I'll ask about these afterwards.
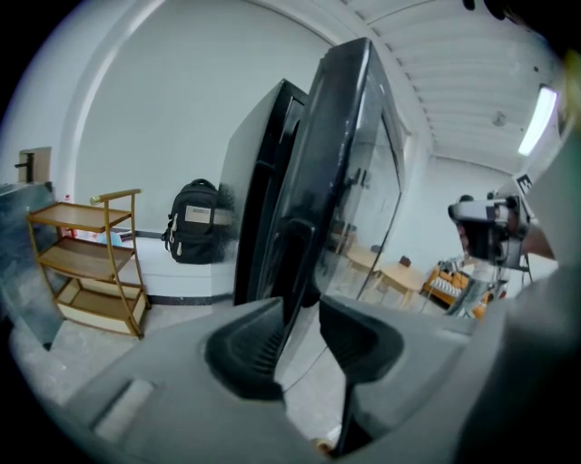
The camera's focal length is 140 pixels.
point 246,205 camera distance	146 millimeters
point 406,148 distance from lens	1720 millimeters
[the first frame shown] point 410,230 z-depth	1798 millimeters
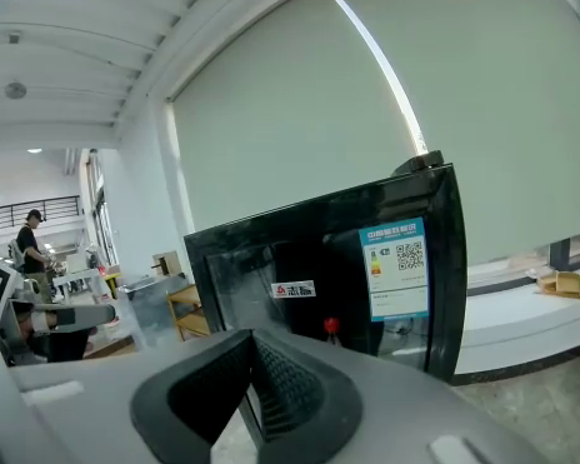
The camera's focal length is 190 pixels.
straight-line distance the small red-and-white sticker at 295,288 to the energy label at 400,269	124 millimeters
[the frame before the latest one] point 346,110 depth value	65 millimeters
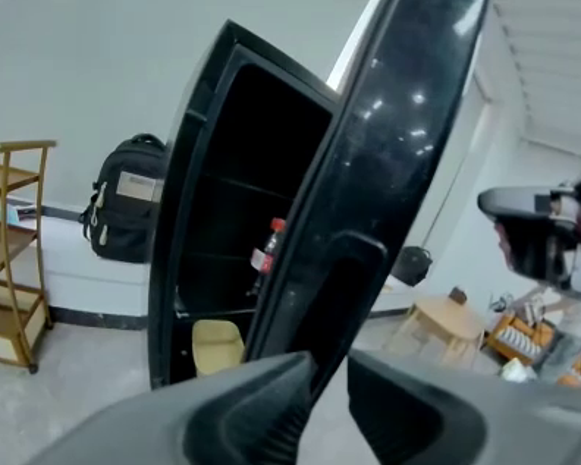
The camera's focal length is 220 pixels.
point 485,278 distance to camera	1690 millimeters
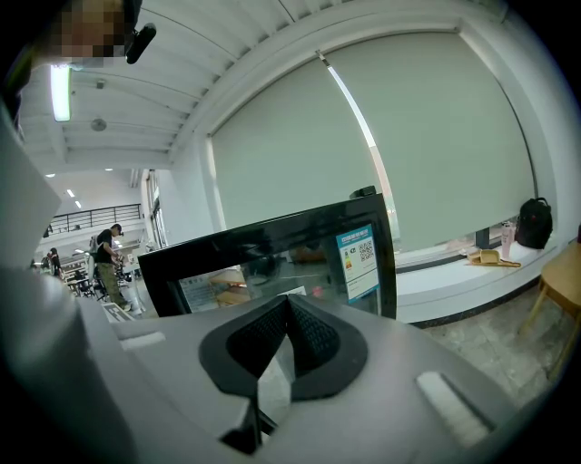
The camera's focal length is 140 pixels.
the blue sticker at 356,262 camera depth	182 millimeters
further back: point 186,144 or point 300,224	Point 186,144
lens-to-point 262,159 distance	1256 millimeters
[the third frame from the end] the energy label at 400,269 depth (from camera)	191 millimeters
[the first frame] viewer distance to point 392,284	1152 millimeters
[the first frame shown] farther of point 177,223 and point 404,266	Point 404,266
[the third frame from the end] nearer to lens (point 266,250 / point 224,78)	Point 266,250
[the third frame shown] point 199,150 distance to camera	223 millimeters
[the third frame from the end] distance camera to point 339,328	224 millimeters
